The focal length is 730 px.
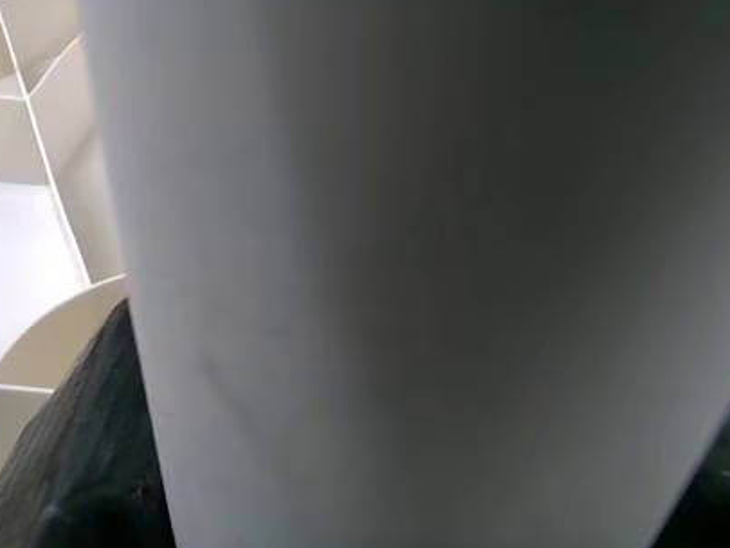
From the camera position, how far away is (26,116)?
0.29m

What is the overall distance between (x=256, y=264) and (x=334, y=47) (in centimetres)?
1.7

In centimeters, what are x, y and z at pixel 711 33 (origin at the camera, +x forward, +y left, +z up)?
(4.4, -2.0, 1.4)

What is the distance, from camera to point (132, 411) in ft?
0.20

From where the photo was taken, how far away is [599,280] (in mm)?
52

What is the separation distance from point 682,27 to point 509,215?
0.01 metres

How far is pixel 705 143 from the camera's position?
0.05 metres

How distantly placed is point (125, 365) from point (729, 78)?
5.2 centimetres

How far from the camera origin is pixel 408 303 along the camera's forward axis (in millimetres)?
53

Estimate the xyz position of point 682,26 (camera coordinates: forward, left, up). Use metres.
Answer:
(0.043, -0.019, 0.015)

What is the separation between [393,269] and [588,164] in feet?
0.05

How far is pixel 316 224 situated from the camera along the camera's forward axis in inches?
1.97

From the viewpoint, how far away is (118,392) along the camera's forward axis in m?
0.06

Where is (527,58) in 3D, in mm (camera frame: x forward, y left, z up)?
(43, -10, 13)

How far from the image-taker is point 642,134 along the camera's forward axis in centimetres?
4.6

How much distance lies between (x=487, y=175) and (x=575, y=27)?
0.01 metres

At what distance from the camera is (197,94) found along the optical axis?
48 millimetres
